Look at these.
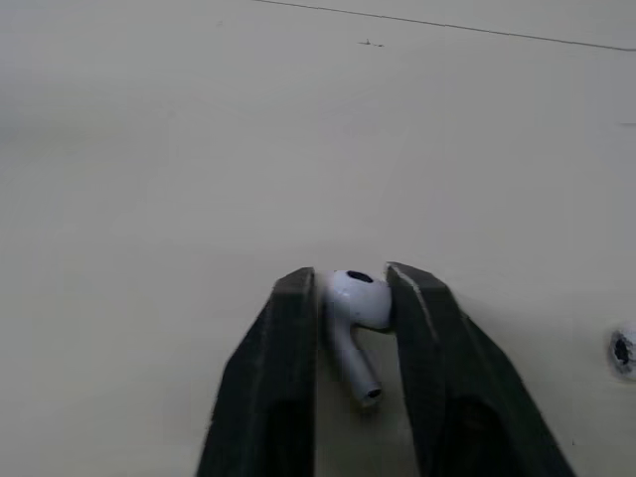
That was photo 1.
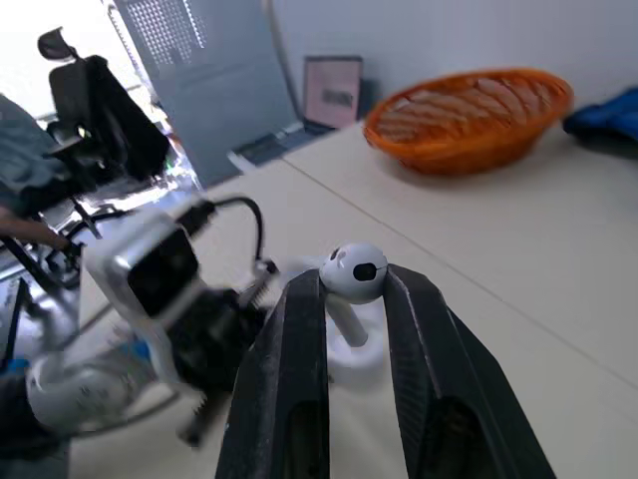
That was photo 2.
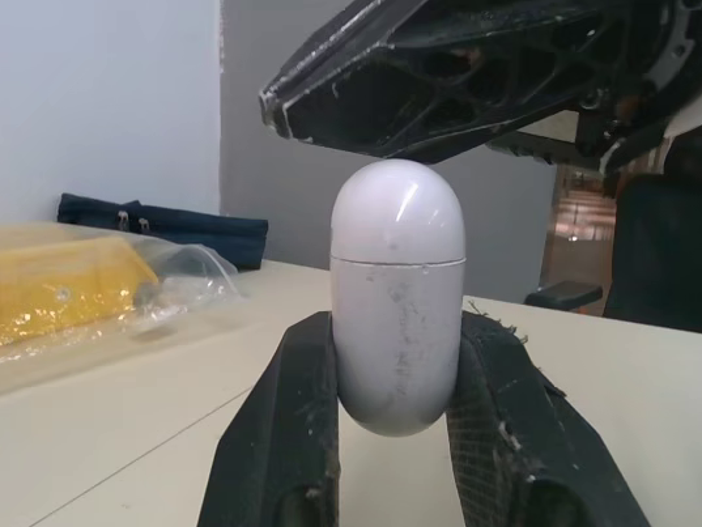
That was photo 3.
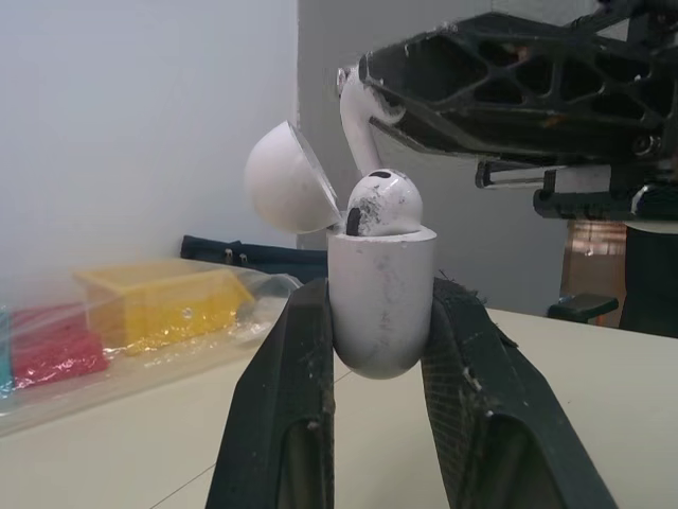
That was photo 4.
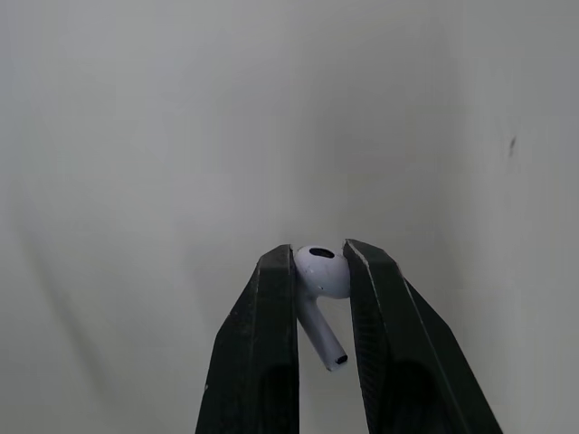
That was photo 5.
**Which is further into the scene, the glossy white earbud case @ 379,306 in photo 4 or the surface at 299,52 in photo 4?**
The surface at 299,52 in photo 4.

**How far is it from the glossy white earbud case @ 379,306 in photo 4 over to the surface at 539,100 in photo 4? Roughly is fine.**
Approximately 5 cm.

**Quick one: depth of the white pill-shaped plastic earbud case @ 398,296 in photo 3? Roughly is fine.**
Approximately 7 cm.

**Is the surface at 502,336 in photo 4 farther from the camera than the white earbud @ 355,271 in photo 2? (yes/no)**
No.

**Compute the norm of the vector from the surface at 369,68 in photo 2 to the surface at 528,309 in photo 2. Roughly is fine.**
Approximately 81 cm.

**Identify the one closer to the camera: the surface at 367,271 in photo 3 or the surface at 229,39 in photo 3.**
The surface at 367,271 in photo 3.

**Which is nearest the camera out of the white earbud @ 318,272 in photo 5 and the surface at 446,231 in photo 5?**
The white earbud @ 318,272 in photo 5.

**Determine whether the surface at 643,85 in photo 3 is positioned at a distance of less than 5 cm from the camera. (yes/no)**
No.

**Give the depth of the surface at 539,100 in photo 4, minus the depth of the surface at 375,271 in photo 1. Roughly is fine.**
-2 cm.

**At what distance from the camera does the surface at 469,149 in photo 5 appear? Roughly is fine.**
Approximately 11 cm.

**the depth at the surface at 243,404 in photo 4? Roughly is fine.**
Approximately 6 cm.

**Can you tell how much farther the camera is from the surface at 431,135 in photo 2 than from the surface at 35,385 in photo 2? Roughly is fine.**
Approximately 37 cm.

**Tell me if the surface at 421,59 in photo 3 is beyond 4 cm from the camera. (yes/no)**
Yes.

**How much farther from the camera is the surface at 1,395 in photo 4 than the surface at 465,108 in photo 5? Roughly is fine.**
22 cm.

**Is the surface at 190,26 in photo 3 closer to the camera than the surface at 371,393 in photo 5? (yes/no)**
No.

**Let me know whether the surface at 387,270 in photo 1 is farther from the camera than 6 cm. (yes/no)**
Yes.

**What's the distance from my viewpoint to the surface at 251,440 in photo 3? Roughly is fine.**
Approximately 6 cm.

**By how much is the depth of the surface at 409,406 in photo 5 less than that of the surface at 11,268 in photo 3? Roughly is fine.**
33 cm.

